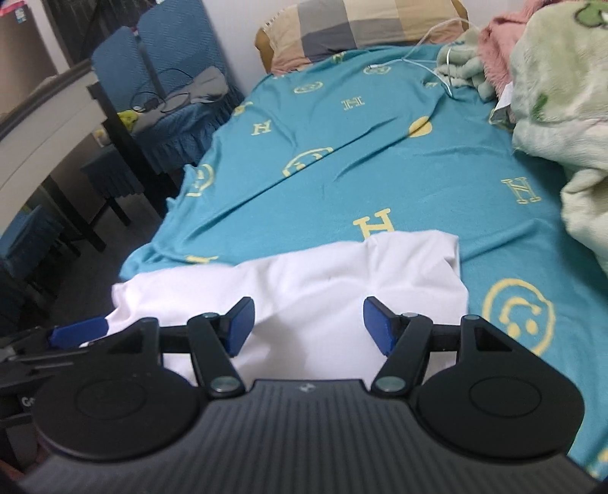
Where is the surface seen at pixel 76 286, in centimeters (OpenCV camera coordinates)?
(-126.3, 27.5, 113.6)

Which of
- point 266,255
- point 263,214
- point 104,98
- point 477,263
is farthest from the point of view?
point 104,98

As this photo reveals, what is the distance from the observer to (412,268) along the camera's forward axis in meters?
0.191

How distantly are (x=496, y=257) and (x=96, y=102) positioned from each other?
36.72 inches

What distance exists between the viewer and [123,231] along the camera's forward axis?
1.285 metres

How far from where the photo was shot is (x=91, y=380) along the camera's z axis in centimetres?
4.5

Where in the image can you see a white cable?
[419,65]

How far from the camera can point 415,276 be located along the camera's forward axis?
188 mm

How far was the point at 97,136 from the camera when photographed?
103.8 cm

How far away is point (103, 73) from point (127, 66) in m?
0.186

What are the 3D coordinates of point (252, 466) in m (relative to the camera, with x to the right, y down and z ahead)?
(-0.009, 0.038, 0.034)

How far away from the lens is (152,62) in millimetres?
1021

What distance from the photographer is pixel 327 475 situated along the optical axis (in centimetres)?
3.3

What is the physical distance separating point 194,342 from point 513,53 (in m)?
0.457

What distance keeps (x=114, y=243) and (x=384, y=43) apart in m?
1.519

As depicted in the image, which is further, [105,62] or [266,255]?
[105,62]

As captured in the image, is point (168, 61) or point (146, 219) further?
point (146, 219)

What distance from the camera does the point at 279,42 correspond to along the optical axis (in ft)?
2.767
